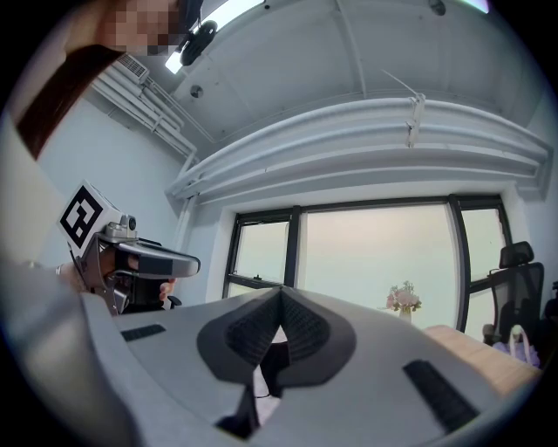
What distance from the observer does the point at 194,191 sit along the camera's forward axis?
1.694 meters

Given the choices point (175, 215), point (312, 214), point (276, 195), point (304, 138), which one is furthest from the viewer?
point (175, 215)

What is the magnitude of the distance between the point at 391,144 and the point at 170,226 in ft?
9.733

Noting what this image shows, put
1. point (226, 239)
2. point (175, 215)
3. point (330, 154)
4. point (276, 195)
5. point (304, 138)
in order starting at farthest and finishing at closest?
point (175, 215), point (226, 239), point (276, 195), point (330, 154), point (304, 138)

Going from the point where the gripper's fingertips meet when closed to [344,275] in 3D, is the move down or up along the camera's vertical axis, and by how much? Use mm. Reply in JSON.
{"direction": "down", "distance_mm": 430}

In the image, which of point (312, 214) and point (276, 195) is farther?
point (312, 214)

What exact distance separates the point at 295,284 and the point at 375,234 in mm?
911

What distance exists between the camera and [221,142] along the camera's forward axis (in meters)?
2.123

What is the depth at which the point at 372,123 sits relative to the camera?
26.24 inches

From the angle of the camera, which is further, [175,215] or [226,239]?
[175,215]

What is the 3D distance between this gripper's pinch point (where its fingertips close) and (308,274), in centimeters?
129.4

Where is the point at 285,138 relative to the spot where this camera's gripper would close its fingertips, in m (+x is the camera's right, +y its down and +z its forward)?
(0.034, -0.708, 0.802)

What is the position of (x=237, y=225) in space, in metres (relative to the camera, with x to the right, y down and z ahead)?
(-0.641, 0.028, 1.842)

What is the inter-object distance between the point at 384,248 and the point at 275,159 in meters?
1.268

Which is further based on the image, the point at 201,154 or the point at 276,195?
the point at 201,154

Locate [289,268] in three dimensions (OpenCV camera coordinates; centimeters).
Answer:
(7.8, 44.5, 127.2)

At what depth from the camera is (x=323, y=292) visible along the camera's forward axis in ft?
3.792

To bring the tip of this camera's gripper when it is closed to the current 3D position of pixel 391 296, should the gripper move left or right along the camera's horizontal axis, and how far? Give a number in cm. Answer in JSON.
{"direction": "right", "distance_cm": 56.4}

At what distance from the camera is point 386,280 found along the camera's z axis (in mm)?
931

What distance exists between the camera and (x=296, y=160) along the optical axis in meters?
1.098

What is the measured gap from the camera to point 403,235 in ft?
3.186

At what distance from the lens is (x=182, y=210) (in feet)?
5.976

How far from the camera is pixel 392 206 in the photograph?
3.515 ft

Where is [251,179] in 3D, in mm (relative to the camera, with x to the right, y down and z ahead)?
(-357, -518, 1476)

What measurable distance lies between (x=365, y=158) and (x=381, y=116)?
0.423 m

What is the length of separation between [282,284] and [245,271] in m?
0.583

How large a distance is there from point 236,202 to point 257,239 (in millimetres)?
534
